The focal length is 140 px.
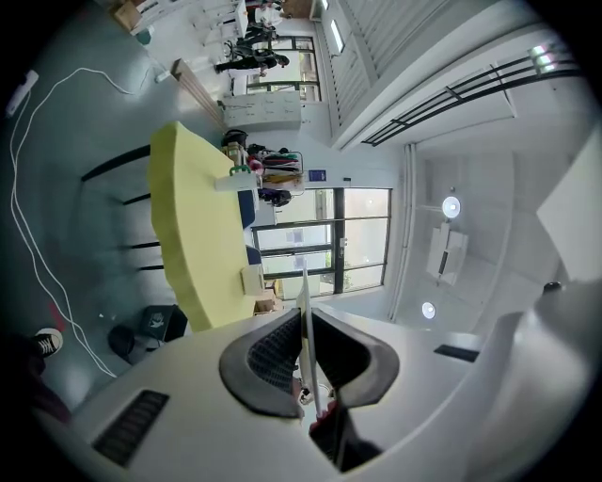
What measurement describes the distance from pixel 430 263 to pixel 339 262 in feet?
9.551

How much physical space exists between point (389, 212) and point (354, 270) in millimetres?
2372

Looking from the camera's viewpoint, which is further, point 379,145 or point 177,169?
point 379,145

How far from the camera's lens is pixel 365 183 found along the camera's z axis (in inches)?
148.98

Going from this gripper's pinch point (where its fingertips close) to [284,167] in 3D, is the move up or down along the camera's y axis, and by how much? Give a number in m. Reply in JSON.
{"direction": "up", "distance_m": 1.675}

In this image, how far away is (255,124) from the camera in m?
2.743

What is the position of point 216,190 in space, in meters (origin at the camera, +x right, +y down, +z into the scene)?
(-0.455, -0.258, 0.664)

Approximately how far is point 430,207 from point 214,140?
5437mm

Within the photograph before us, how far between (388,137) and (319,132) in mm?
1836

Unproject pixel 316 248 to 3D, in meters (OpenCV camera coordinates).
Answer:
(0.417, 0.270, 4.377)

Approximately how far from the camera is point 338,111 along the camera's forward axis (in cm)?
306.2

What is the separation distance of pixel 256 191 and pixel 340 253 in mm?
3119

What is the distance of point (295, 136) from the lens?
3.236 m

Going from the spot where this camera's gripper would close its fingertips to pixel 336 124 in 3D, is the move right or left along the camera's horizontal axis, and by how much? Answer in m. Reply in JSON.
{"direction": "right", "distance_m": 0.886}

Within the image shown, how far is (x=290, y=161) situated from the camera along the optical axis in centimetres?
298.4

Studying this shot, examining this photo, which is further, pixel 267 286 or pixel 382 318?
pixel 382 318

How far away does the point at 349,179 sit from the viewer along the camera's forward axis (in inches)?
145.02

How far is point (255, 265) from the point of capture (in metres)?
0.999

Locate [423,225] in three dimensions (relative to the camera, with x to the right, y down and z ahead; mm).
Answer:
(3727, -429, 3619)

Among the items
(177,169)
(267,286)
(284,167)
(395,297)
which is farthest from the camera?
(395,297)

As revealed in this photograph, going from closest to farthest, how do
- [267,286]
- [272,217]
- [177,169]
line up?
[177,169], [272,217], [267,286]

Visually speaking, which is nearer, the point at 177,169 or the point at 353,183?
the point at 177,169

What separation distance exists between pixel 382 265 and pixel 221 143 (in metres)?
5.934

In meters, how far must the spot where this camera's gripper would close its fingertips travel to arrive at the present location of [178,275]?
0.554

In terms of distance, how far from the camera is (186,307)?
44.1cm

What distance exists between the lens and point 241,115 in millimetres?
2551

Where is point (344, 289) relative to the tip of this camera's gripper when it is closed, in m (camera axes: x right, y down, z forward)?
(1.508, 1.774, 4.800)
